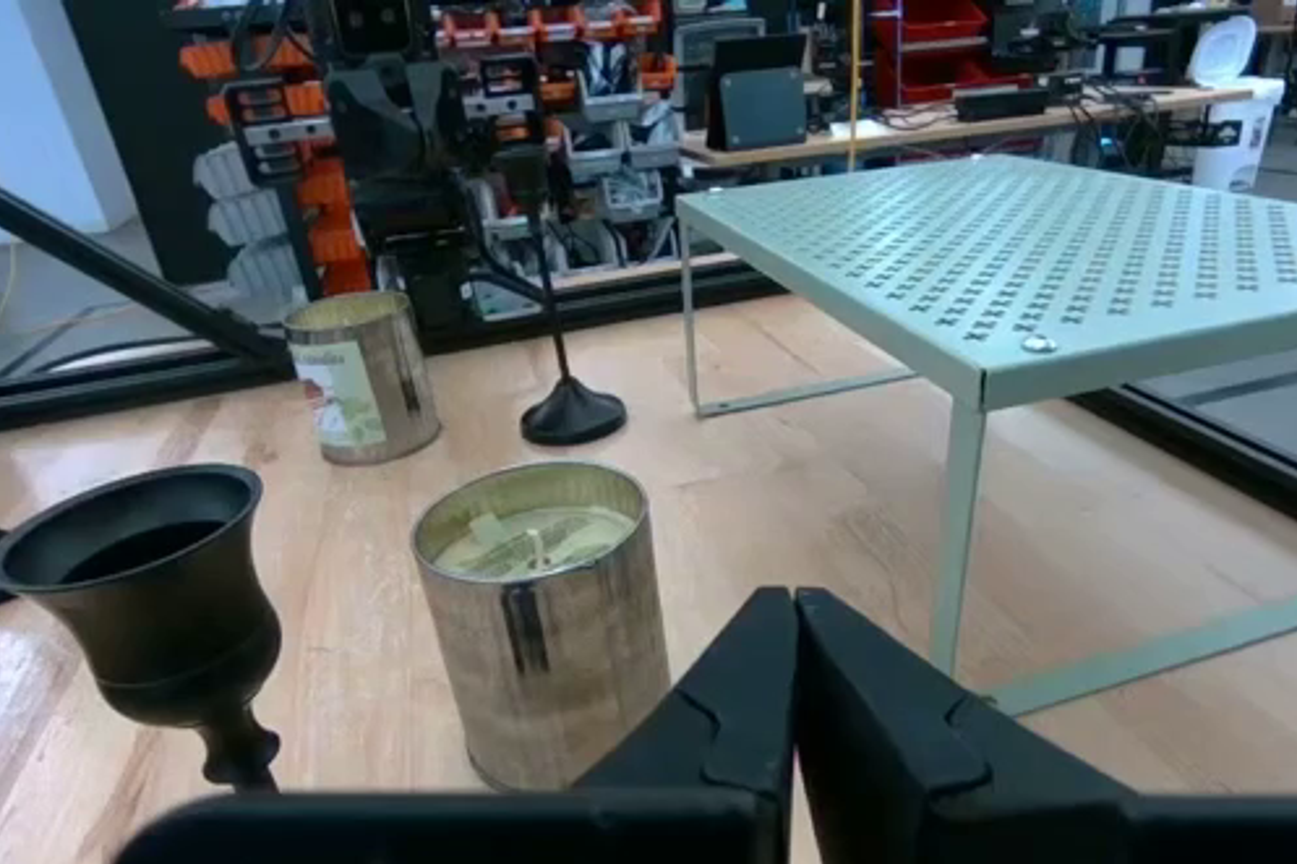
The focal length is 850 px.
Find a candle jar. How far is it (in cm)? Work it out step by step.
Position in the image: (533, 539)
Opposite edges: (444, 653), (656, 595)
Size in the image = sqrt((656 - 444)**2 + (653 - 595)**2) = 220 px
Physical size ~ 6.8 cm
Distance = focal length * physical size / size in the image = 850 * 6.8 / 220 = 26.3 cm
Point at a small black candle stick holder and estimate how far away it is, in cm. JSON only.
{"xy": [152, 612], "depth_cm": 10.9}
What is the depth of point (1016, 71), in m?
3.502
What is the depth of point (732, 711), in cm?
7.1
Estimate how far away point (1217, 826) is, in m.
0.035
